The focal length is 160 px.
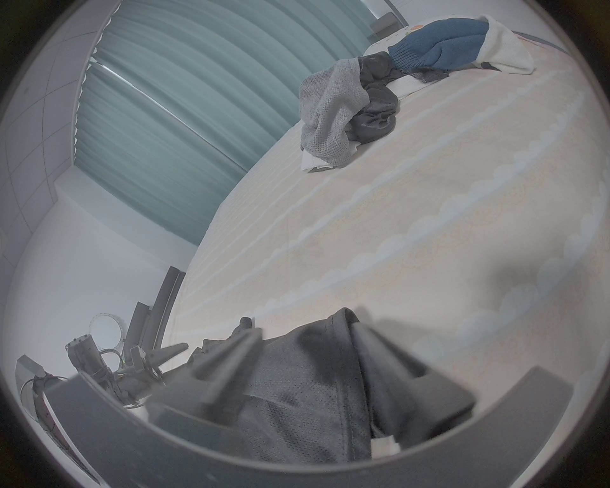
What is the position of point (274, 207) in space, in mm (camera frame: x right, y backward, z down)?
(-63, -331, -76)

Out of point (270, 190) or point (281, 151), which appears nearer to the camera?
point (270, 190)

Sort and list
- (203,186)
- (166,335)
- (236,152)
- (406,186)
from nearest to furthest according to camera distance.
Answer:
1. (406,186)
2. (166,335)
3. (236,152)
4. (203,186)

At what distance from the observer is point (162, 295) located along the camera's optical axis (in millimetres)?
1684

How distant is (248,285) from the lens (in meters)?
0.247

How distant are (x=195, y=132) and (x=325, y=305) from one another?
68.26 inches

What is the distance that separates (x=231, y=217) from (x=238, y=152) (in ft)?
3.380

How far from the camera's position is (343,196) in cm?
19.1

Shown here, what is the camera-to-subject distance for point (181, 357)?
1.108 feet

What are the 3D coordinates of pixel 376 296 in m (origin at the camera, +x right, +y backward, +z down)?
(0.051, -0.110, 0.037)

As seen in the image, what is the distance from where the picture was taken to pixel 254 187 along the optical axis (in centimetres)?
61.4

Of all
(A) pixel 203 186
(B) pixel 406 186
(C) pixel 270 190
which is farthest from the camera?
(A) pixel 203 186

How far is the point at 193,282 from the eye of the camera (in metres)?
0.593

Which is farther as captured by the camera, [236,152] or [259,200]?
[236,152]

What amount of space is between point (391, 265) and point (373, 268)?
0.047ft

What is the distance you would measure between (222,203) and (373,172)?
1.386m

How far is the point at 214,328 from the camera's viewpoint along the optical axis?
0.873 feet

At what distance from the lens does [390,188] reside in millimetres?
147

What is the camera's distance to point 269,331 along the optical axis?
6.48 inches

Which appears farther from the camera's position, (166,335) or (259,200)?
(166,335)

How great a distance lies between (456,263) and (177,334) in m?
0.744

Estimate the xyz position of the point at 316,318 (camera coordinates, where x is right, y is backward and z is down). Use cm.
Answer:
(1.0, -13.6, 6.4)

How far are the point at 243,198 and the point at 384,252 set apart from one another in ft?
2.191
